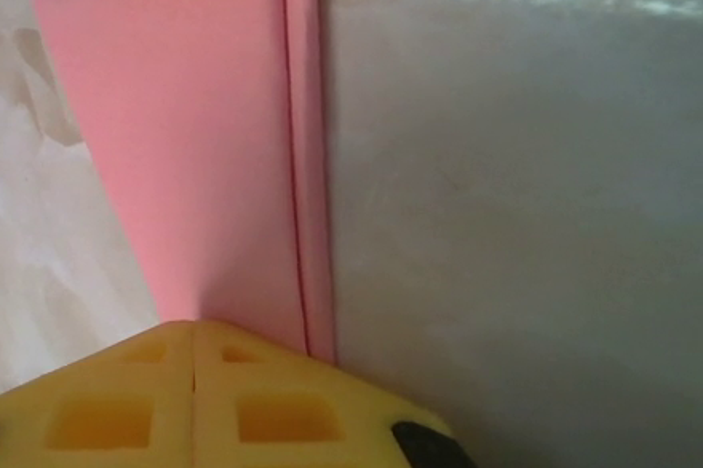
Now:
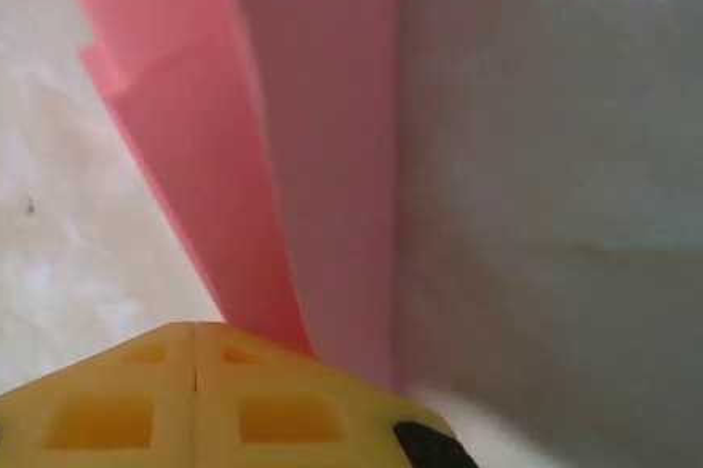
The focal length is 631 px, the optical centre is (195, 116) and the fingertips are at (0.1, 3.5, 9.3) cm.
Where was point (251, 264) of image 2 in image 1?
out of view
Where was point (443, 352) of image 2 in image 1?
out of view
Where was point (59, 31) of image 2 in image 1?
[70, 229]
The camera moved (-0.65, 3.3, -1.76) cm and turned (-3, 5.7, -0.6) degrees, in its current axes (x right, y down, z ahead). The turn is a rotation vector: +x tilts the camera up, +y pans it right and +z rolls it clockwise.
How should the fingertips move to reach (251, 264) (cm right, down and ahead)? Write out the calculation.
In image 1: out of view, so can't triangulate
Depth ≈ 9.3 cm
Right of the camera = (x - centre x) · depth / focal length = (251 - 195) · 9.3 / 631 = 0.8 cm
Down from the camera = (y - centre y) · depth / focal length = (264 - 116) · 9.3 / 631 = 2.2 cm
From the fingertips = (right, down, depth) - fingertips = (0.8, 2.2, 9.3) - (0.1, 3.5, 9.3) = (0.7, -1.3, 0.0) cm
Between the fingers? maybe
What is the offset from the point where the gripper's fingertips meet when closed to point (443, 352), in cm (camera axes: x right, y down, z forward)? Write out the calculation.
In image 1: out of view, so can't triangulate
Depth ≈ 9.2 cm
Right of the camera = (x - centre x) · depth / focal length = (443 - 195) · 9.2 / 631 = 3.6 cm
Down from the camera = (y - centre y) · depth / focal length = (352 - 116) · 9.2 / 631 = 3.4 cm
From the fingertips = (right, down, depth) - fingertips = (3.6, 3.4, 9.2) - (0.1, 3.5, 9.3) = (3.5, -0.1, -0.1) cm
Between the fingers? maybe
